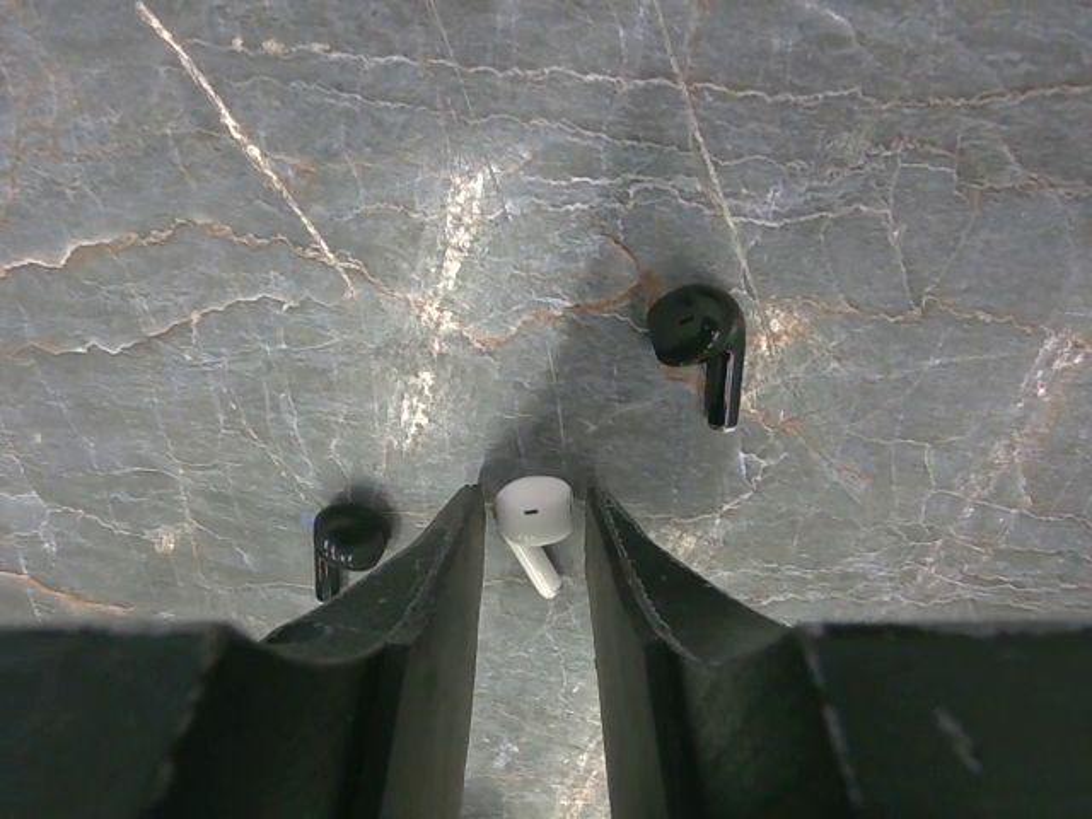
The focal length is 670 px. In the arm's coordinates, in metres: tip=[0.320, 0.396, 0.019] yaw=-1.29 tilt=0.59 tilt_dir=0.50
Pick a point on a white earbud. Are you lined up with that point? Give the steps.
White earbud: pixel (533, 507)
Spot straight below the gripper: (534, 503)
Error right in the image ≈ 0.001 m
Error up in the image ≈ 0.002 m
Image right, in the arm's axes = (cos(yaw), sin(yaw)) = (cos(-1.29), sin(-1.29)) = (0.277, -0.961)
Image up, in the arm's axes = (-sin(yaw), cos(yaw)) = (0.961, 0.277)
Move = error right · image right + error up · image up = 0.001 · (0.277, -0.961) + 0.002 · (0.961, 0.277) = (0.002, 0.000) m
Target = tip + move = (0.320, 0.396) + (0.002, 0.000) = (0.322, 0.396) m
Length of the move = √(0.002² + 0.000²) = 0.002 m
Lined up (within 0.02 m)? 0.002 < 0.02, so yes
